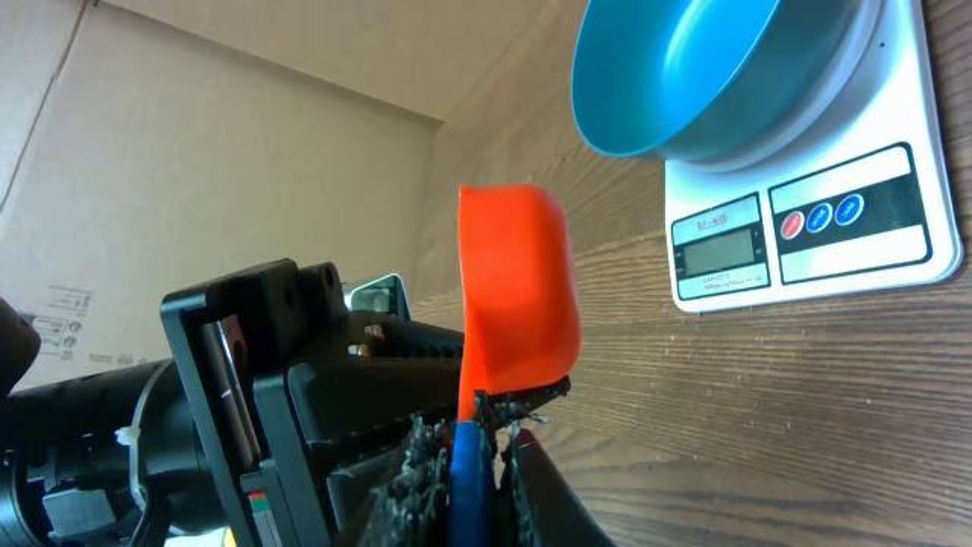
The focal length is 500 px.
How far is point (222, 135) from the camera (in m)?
0.851
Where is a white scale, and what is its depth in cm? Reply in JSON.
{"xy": [811, 218], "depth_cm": 25.4}
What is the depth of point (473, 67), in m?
0.817
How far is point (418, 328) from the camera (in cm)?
17.3
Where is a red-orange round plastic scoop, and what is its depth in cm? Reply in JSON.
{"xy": [521, 351], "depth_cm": 11.2}
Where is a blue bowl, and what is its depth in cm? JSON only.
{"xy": [696, 69], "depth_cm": 31.8}
